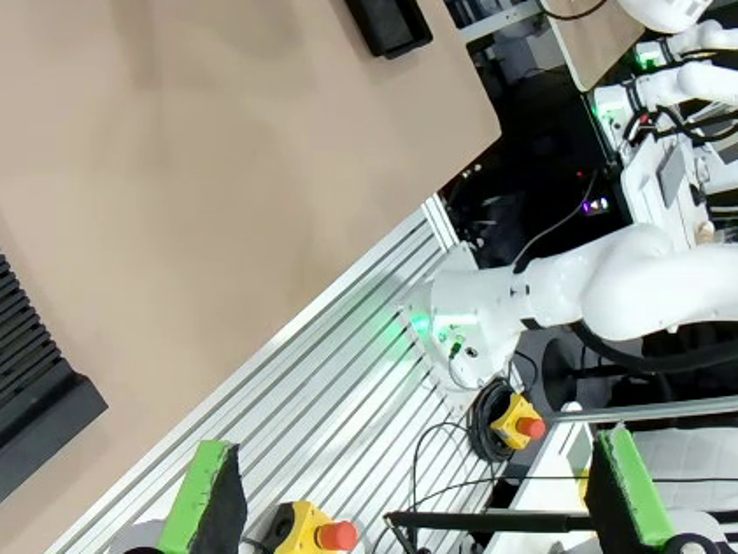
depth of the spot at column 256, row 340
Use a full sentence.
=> The z-distance from the camera to the spot at column 256, row 340 is 25 inches.
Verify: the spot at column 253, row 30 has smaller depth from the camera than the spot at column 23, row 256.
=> No.
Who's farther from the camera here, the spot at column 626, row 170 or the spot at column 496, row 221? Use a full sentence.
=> Comparing how far the spot at column 626, row 170 and the spot at column 496, row 221 are from the camera, the farther is the spot at column 496, row 221.
